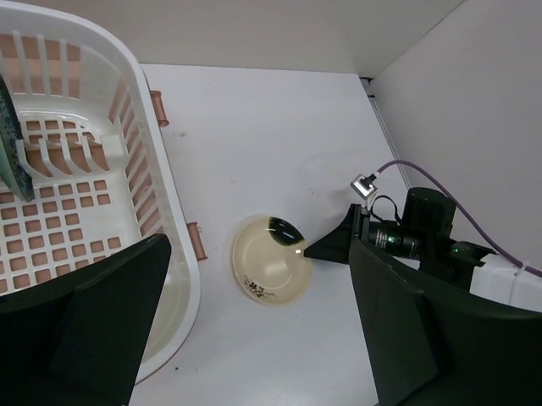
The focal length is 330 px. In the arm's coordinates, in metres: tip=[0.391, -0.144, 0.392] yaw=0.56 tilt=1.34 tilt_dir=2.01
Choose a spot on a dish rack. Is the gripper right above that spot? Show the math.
Dish rack: at (91, 151)
Where the gripper would land: (138, 316)
Gap right in the image ≈ -0.102 m
Gap up in the image ≈ 0.204 m
Image right, in the arm's axes = (cos(yaw), sin(yaw)) = (cos(0.56), sin(0.56)) = (0.847, 0.531)
Image up, in the arm's axes = (-sin(yaw), cos(yaw)) = (-0.531, 0.847)
Move = gap right × image right + gap up × image up = -0.102 × (0.847, 0.531) + 0.204 × (-0.531, 0.847) = (-0.195, 0.119) m
Goal = tip + move = (0.391, -0.144) + (-0.195, 0.119) = (0.196, -0.025) m
Distance to move = √((-0.195)² + 0.119²) = 0.228 m
Lined up (within 0.02 m)? 0.228 ≥ 0.02, so no
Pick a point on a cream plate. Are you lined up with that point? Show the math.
Cream plate: at (273, 272)
Where the gripper would land: (138, 316)
Gap right in the image ≈ 0.209 m
Gap up in the image ≈ 0.084 m
Image right, in the arm's axes = (cos(yaw), sin(yaw)) = (cos(0.56), sin(0.56)) = (0.847, 0.531)
Image up, in the arm's axes = (-sin(yaw), cos(yaw)) = (-0.531, 0.847)
Move = gap right × image right + gap up × image up = 0.209 × (0.847, 0.531) + 0.084 × (-0.531, 0.847) = (0.132, 0.182) m
Goal = tip + move = (0.391, -0.144) + (0.132, 0.182) = (0.523, 0.038) m
Distance to move = √(0.132² + 0.182²) = 0.225 m
Lined up (within 0.02 m)? 0.225 ≥ 0.02, so no
